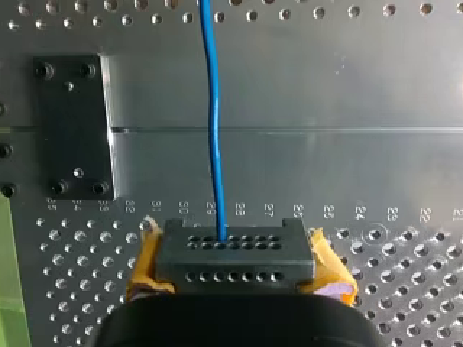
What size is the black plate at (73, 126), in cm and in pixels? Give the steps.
True size ≈ 9.8 cm
Edges: (64, 55), (76, 198)
Size in pixels = √((76 - 64)² + (198 - 55)²) = 144 px
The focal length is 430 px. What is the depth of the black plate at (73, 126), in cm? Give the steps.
Distance = focal length × true size / size in pixels = 430 × 9.8 / 144 = 29.3 cm
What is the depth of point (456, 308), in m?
0.294
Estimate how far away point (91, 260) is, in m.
0.329
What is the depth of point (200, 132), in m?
0.290
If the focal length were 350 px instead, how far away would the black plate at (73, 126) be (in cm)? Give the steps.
Distance = focal length × true size / size in pixels = 350 × 9.8 / 144 = 23.8 cm
